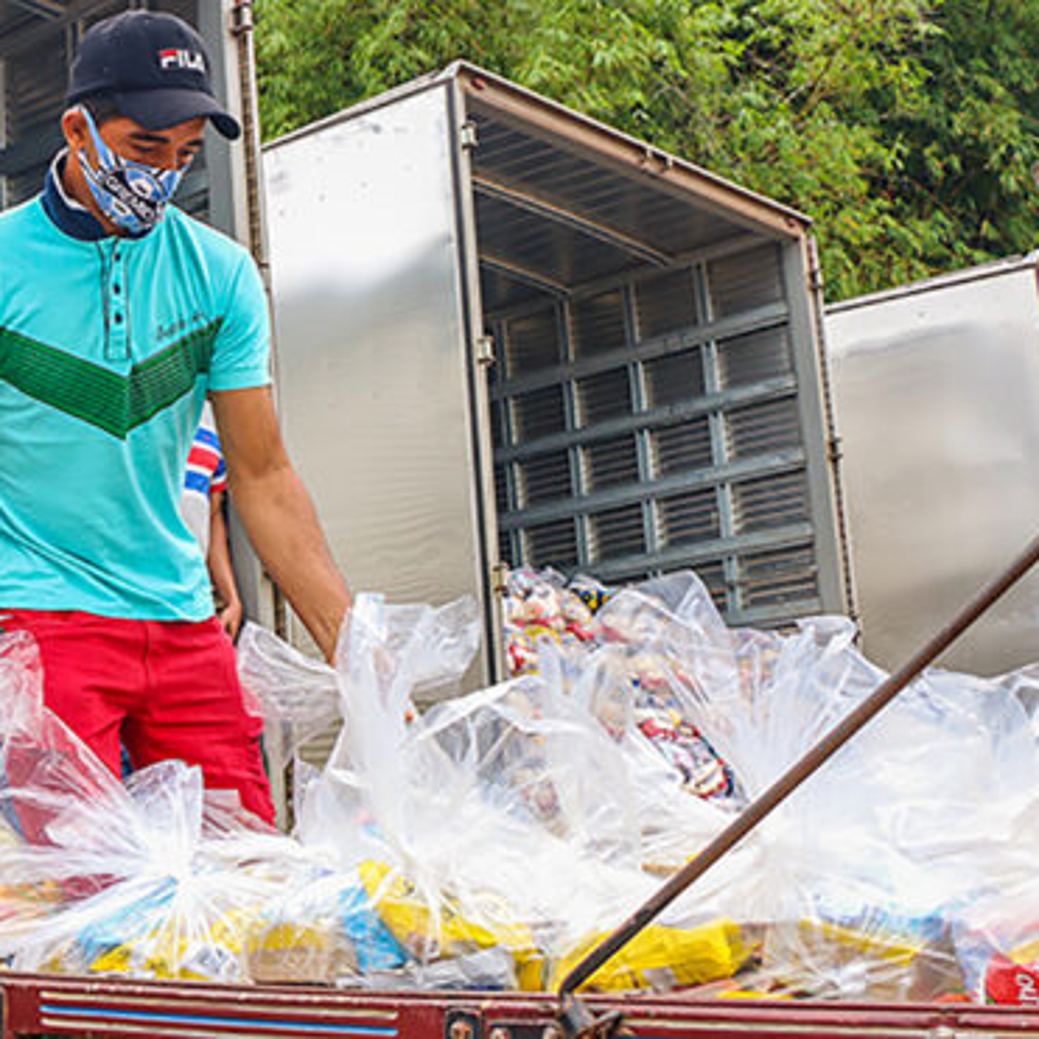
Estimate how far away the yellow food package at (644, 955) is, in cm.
159.5
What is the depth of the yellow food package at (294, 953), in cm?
172.9
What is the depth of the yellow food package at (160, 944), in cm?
180.3
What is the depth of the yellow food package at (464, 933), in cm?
169.0
